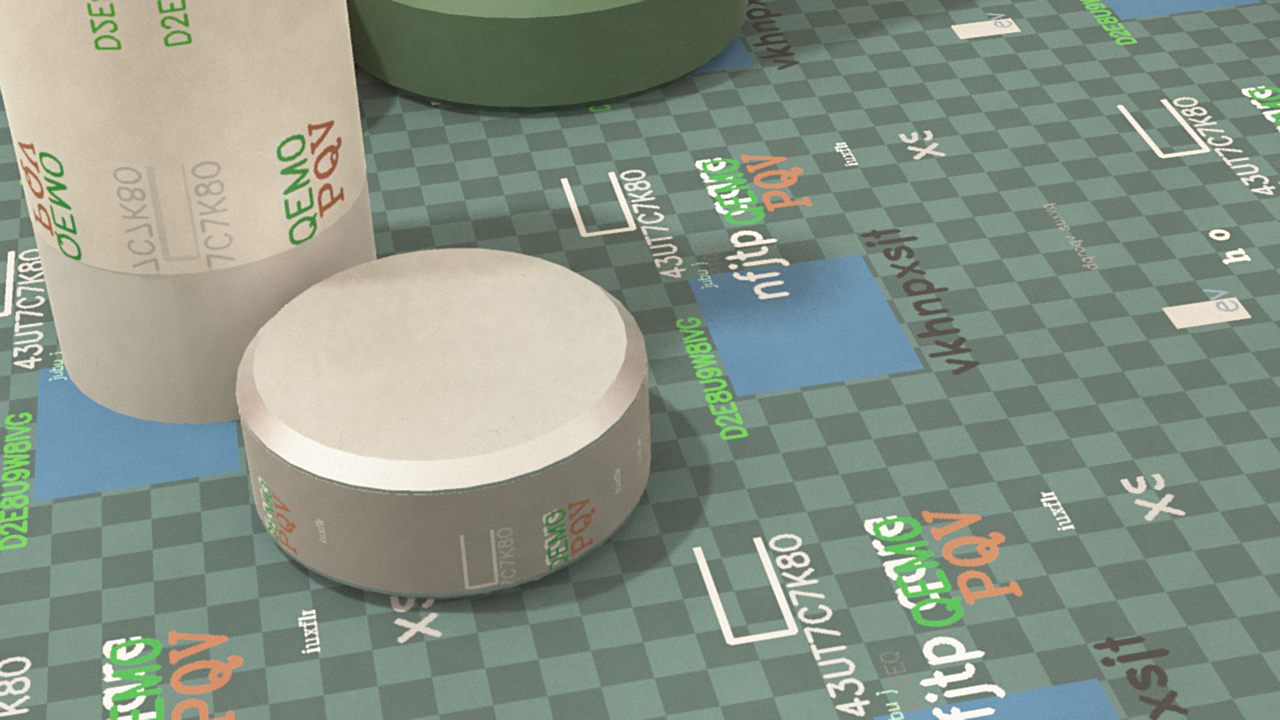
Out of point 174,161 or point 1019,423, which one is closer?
point 174,161

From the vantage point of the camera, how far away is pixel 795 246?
0.53 metres

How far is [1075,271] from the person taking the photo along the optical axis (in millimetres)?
521

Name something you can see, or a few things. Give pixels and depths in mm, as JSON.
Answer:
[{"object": "can", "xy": [446, 422], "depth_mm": 419}]

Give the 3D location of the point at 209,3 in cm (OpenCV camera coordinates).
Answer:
(-8.6, -7.1, 42.6)

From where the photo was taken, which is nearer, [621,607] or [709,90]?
[621,607]

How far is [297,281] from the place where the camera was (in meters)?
0.47

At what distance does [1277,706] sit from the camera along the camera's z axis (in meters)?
0.40

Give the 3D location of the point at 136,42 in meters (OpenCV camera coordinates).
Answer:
(-0.101, -0.063, 0.426)

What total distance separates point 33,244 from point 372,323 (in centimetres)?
14.1

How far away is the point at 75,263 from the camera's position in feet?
1.52

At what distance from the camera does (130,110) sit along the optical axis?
1.427 feet

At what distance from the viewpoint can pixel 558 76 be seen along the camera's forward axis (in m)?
0.59

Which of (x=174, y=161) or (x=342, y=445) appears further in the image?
(x=174, y=161)

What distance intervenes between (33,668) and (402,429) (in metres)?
0.09

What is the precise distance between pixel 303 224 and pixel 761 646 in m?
0.14

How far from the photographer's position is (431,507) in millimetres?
410

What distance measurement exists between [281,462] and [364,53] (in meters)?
0.22
